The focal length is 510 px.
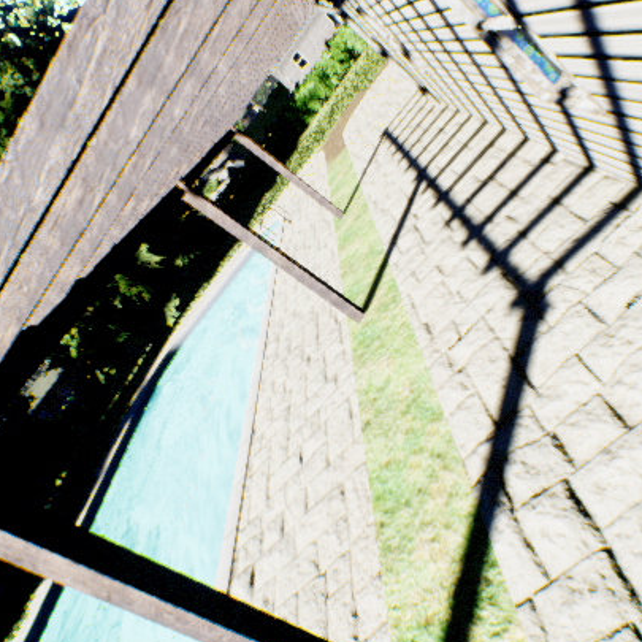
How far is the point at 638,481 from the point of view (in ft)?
9.12

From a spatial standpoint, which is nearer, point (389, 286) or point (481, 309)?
point (481, 309)

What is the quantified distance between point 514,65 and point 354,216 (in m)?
6.78

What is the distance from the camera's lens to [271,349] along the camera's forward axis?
32.6 feet

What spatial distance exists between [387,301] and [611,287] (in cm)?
332

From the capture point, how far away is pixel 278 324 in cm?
1062

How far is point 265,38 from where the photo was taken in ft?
15.7

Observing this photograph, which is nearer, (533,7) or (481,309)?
(533,7)

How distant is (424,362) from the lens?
5202 millimetres

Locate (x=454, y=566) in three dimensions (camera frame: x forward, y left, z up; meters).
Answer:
(3.49, -0.90, -1.64)

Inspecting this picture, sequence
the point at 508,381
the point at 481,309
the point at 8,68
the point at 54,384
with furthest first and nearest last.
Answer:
the point at 54,384 > the point at 8,68 > the point at 481,309 > the point at 508,381

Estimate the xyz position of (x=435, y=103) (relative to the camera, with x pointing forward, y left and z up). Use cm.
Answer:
(995, -230, 438)

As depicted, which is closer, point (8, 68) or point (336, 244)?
point (336, 244)

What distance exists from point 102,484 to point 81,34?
18.7m

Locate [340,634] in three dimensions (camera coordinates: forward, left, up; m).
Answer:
(4.02, -0.15, -2.40)

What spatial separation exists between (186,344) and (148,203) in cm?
1938

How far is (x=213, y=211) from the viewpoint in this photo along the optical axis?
6351 millimetres

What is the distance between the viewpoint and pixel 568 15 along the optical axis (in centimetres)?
234

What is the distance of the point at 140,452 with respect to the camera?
19648 mm

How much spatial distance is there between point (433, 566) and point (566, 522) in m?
1.06

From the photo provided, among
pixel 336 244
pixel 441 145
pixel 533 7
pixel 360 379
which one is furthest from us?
pixel 336 244

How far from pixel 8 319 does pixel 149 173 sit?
1.67 metres

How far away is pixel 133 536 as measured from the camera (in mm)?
17055
